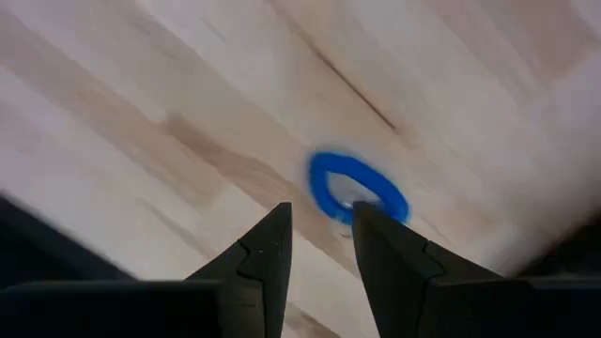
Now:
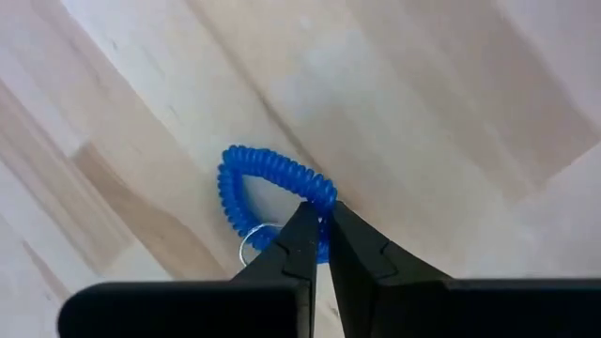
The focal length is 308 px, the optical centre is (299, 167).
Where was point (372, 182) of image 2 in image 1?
[414, 106]
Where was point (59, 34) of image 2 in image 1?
[127, 21]
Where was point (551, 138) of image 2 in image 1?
[559, 46]
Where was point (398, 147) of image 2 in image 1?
[434, 74]
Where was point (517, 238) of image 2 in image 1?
[529, 131]
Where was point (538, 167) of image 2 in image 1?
[547, 72]
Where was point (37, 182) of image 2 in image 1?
[139, 153]
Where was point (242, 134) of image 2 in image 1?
[303, 84]
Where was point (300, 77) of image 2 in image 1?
[347, 27]
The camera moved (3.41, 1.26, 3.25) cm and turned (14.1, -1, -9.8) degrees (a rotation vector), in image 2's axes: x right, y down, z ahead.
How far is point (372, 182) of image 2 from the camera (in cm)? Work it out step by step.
In image 1: (414, 106)
Lens distortion: small
Without the rotation = (414, 106) rotated by (-14.1, 1, 9.8) degrees = (421, 203)
Shift in x = 421 - 372 = 49 px
Pixels from centre = 421 - 299 = 122 px
Depth = (focal length · move right - pixels from centre · move ahead) / shift = (308 · 3.41 - 122 · 3.25) / 49 = (1050.28 - 396.5) / 49 = 653.78 / 49 = 13.3 cm
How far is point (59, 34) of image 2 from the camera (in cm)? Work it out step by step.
In image 1: (127, 21)
Lens distortion: small
Without the rotation = (127, 21) rotated by (-14.1, 1, 9.8) degrees = (167, 83)
Shift in x = 167 - 59 = 108 px
Pixels from centre = 167 - 299 = -132 px
Depth = (focal length · move right - pixels from centre · move ahead) / shift = (308 · 3.41 - (-132) · 3.25) / 108 = (1050.28 - (-429)) / 108 = 1479.28 / 108 = 13.7 cm
